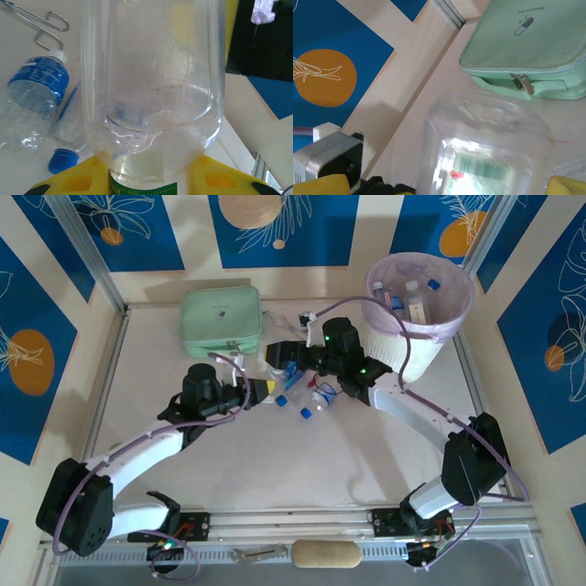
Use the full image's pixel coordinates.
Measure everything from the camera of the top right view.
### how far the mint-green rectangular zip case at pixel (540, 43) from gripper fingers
The fingertips are 30.8 centimeters from the mint-green rectangular zip case at pixel (540, 43).

